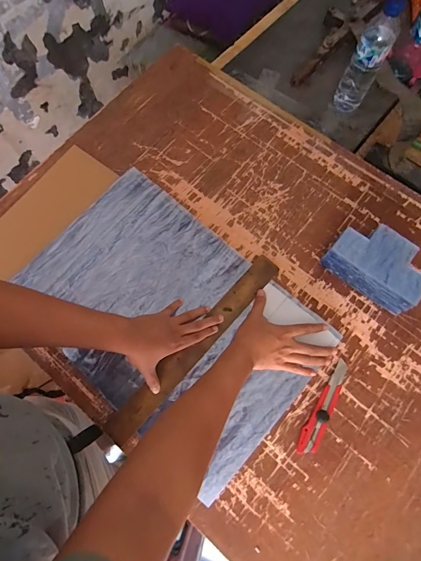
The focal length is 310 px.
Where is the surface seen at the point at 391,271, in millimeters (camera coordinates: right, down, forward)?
(328, -17, 570)

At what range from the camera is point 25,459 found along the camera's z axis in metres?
0.319

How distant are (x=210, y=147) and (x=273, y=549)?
784 mm

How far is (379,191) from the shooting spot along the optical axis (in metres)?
0.695

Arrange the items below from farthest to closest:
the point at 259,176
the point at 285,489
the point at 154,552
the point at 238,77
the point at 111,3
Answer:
the point at 111,3 > the point at 238,77 > the point at 259,176 > the point at 285,489 > the point at 154,552

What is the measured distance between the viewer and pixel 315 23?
2.890 ft

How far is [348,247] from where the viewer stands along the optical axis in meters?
0.583

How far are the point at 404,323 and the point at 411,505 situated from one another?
0.998ft

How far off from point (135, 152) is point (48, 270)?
0.332m

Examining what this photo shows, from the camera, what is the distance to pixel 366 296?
62.3 cm

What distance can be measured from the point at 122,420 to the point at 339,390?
39.2cm

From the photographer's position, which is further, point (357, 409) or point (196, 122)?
point (196, 122)

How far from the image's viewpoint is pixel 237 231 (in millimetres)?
668

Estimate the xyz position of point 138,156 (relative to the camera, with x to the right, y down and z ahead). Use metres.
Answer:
(-0.168, -0.287, 0.720)

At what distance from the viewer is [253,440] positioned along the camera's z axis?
547 mm

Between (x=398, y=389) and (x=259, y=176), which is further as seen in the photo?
(x=259, y=176)

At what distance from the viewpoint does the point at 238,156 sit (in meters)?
0.719

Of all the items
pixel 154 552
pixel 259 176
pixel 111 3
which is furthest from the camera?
pixel 111 3

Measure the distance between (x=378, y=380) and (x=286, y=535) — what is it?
11.90 inches

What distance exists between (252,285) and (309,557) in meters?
0.455

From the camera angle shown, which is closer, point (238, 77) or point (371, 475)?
point (371, 475)

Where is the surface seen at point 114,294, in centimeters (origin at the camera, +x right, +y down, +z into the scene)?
(-19.3, 2.9, 62.9)

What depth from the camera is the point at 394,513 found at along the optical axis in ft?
1.713
